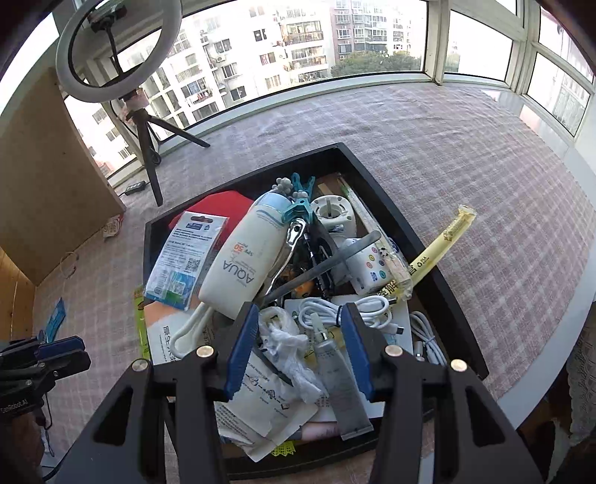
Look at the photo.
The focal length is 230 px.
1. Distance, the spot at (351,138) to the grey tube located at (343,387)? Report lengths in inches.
15.2 in
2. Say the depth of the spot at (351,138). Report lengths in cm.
37.8 cm
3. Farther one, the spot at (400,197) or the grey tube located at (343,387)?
The spot at (400,197)
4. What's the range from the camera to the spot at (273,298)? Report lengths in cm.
18.7 cm
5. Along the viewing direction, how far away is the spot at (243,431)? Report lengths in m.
0.133 m
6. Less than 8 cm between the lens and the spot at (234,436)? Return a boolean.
False
